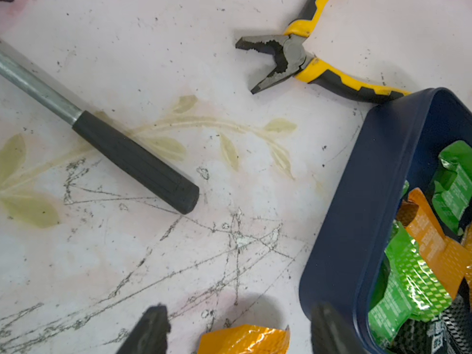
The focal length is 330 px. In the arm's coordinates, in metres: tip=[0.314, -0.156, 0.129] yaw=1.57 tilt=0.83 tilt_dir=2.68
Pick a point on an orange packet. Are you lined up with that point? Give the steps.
Orange packet: pixel (241, 351)
Where the gripper would land if lowered straight down: (157, 276)
Offset right in the picture ≈ 0.047 m
Offset up in the picture ≈ -0.038 m
Picture right, in the arm's axes = (cos(yaw), sin(yaw)) = (cos(1.57), sin(1.57)) = (0.001, 1.000)
Picture up, in the arm's axes = (-sin(yaw), cos(yaw)) = (-1.000, 0.001)
Move = offset right * picture right + offset up * picture up = 0.047 * (0.001, 1.000) + (-0.038) * (-1.000, 0.001) = (0.038, 0.047) m
New position = tip + move = (0.314, -0.156) + (0.038, 0.047) = (0.352, -0.109) m
Length of the move = sqrt(0.038^2 + 0.047^2) = 0.060 m
Lined up (within 0.02 m)? 0.060 >= 0.02, so no
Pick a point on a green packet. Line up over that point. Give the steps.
Green packet: pixel (416, 297)
Where the gripper would land if lowered straight down: (157, 276)
Offset right in the picture ≈ 0.159 m
Offset up in the picture ≈ -0.016 m
Picture right, in the arm's axes = (cos(yaw), sin(yaw)) = (cos(1.57), sin(1.57)) = (0.001, 1.000)
Picture up, in the arm's axes = (-sin(yaw), cos(yaw)) = (-1.000, 0.001)
Move = offset right * picture right + offset up * picture up = 0.159 * (0.001, 1.000) + (-0.016) * (-1.000, 0.001) = (0.016, 0.159) m
New position = tip + move = (0.314, -0.156) + (0.016, 0.159) = (0.330, 0.003) m
Length of the move = sqrt(0.016^2 + 0.159^2) = 0.160 m
Lined up before moving (within 0.02 m)? 0.160 >= 0.02, so no
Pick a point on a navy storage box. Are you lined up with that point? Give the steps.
Navy storage box: pixel (409, 127)
Where the gripper would land if lowered straight down: (157, 276)
Offset right in the picture ≈ 0.162 m
Offset up in the picture ≈ 0.091 m
Picture right, in the arm's axes = (cos(yaw), sin(yaw)) = (cos(1.57), sin(1.57)) = (0.001, 1.000)
Picture up, in the arm's axes = (-sin(yaw), cos(yaw)) = (-1.000, 0.001)
Move = offset right * picture right + offset up * picture up = 0.162 * (0.001, 1.000) + 0.091 * (-1.000, 0.001) = (-0.091, 0.162) m
New position = tip + move = (0.314, -0.156) + (-0.091, 0.162) = (0.223, 0.006) m
Length of the move = sqrt((-0.091)^2 + 0.162^2) = 0.186 m
Lined up (within 0.02 m)? 0.186 >= 0.02, so no
